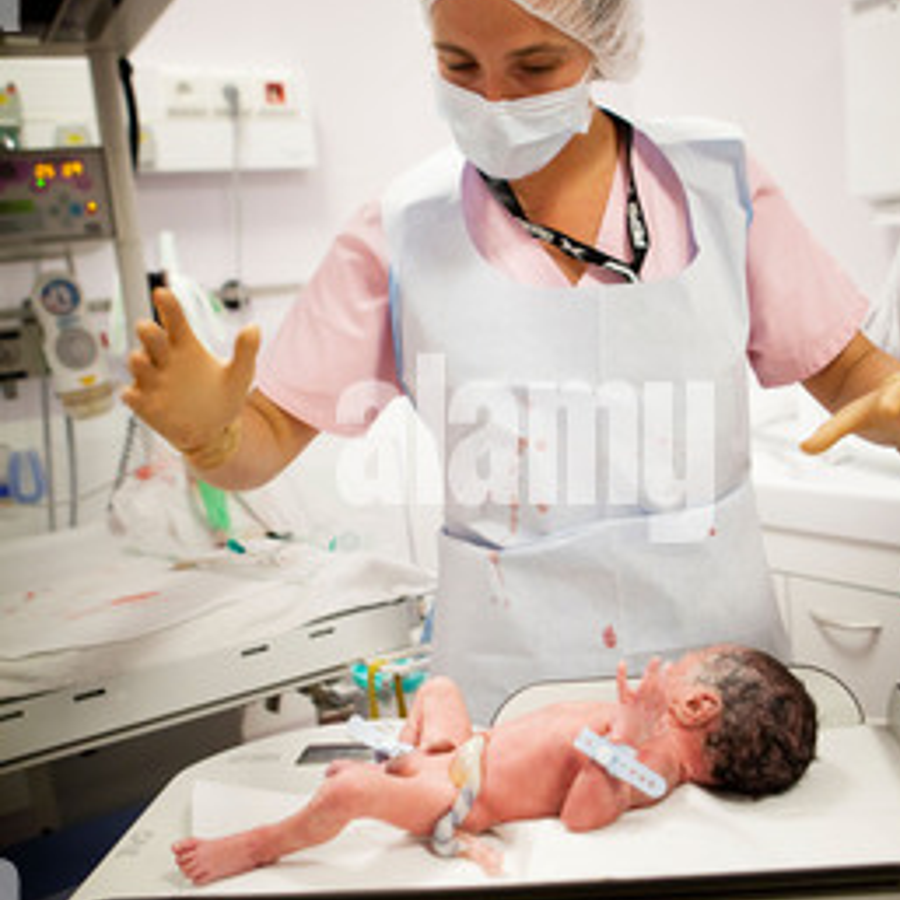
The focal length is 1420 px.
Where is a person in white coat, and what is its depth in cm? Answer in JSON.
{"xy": [555, 320], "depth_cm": 139.3}
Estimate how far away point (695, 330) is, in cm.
142.8
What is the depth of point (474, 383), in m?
1.41
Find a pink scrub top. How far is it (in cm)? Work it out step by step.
Position in the image: (365, 327)
Opposite edges: (281, 327), (835, 264)
Size in the image = √((835 - 281)² + (327 - 264)²) = 558 px
Real size ≈ 58.6 cm
Distance = focal length · real size / size in the image = 1420 · 58.6 / 558 = 149.1 cm
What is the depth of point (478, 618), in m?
1.48
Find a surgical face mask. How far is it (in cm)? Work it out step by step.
Position in the image: (513, 127)
Opposite edges: (450, 127), (590, 124)
Size in the image = √((590 - 450)² + (127 - 124)²) = 140 px
Real size ≈ 13.9 cm
Distance = focal length · real size / size in the image = 1420 · 13.9 / 140 = 141.0 cm
